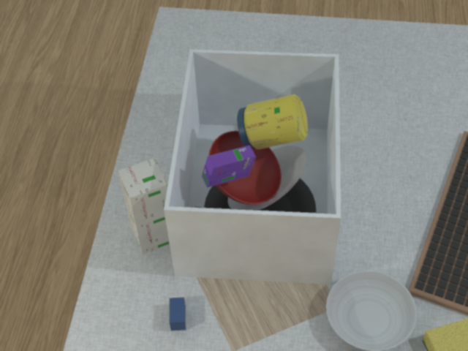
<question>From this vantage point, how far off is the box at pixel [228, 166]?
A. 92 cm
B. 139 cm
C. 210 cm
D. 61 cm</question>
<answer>B.</answer>
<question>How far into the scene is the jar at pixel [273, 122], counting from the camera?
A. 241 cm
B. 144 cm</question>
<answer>B.</answer>
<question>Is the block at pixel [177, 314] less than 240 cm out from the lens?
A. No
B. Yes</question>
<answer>B.</answer>
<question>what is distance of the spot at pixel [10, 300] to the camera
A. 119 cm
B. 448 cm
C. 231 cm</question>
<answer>C.</answer>
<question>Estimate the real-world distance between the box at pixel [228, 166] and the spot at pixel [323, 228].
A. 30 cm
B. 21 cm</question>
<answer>B.</answer>
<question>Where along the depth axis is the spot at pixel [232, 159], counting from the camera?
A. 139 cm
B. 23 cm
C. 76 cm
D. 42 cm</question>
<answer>A.</answer>
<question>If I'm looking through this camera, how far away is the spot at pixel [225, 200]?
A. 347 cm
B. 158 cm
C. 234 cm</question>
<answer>B.</answer>
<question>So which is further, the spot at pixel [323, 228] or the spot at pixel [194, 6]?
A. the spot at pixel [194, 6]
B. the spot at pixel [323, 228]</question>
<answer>A.</answer>
